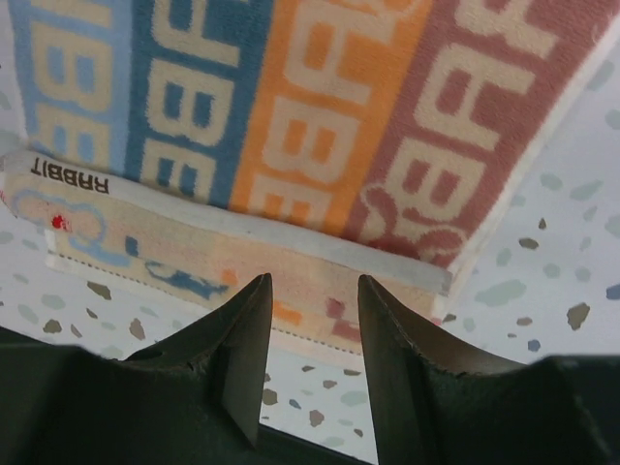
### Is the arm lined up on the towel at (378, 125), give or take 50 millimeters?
Yes

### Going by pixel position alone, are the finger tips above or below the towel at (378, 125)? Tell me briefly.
The finger tips appear below the towel at (378, 125) in the shot.

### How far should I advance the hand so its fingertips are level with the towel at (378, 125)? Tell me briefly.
The along-axis distance from the fingertips to the towel at (378, 125) works out to 0.071 meters.

